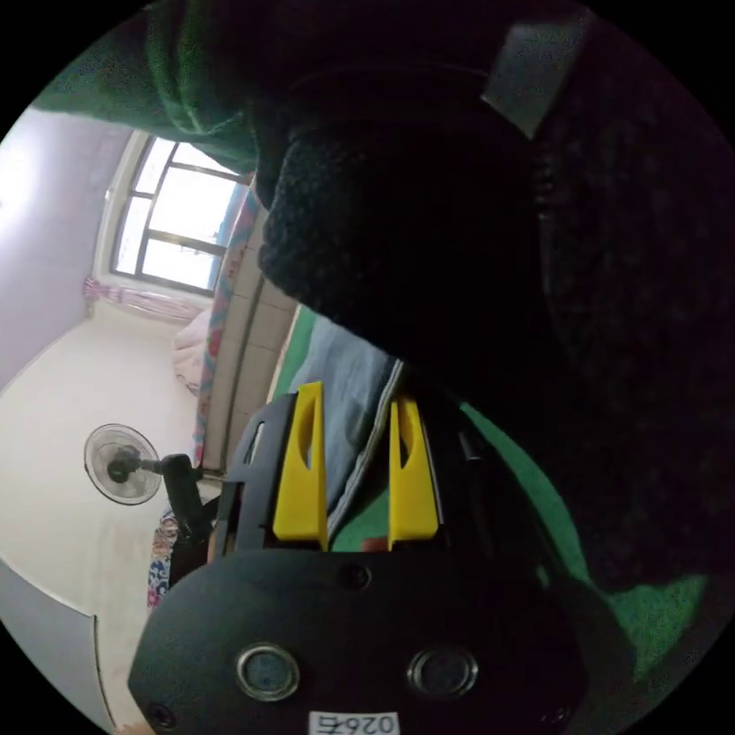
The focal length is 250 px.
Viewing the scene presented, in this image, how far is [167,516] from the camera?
1410 mm

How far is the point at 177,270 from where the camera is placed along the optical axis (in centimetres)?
310.6

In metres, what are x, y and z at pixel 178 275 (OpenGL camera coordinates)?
(-2.998, 1.544, -3.140)

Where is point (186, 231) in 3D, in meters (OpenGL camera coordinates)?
(-2.774, 2.167, -2.922)

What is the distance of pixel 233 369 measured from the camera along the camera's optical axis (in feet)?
5.385

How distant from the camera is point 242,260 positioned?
1.356 meters

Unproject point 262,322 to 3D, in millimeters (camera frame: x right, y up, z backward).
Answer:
(-703, 312, -1574)

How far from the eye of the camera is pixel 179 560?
116.1cm

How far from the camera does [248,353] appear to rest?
163.1cm

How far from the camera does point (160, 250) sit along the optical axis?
112.28 inches

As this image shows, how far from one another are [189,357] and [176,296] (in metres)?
1.392

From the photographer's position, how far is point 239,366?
1651 mm

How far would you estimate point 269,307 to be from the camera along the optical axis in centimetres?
154.9
